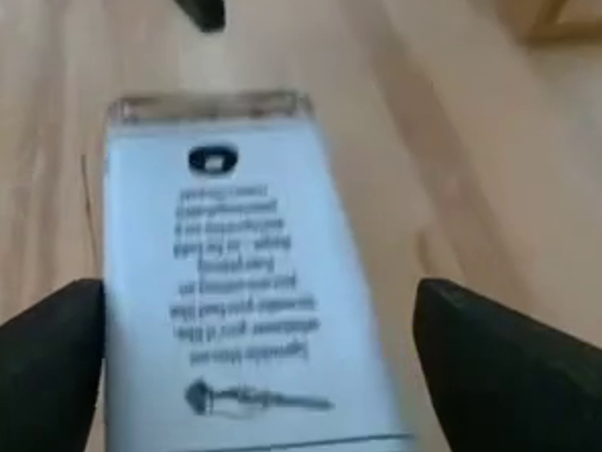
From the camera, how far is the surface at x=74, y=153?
16.7 cm.
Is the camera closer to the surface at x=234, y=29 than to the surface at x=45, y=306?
No.
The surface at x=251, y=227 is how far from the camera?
10.9 cm.
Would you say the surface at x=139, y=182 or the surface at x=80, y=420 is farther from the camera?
The surface at x=139, y=182.
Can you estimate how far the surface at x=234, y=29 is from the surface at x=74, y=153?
7.1 cm.
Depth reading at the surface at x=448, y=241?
16.8 cm.
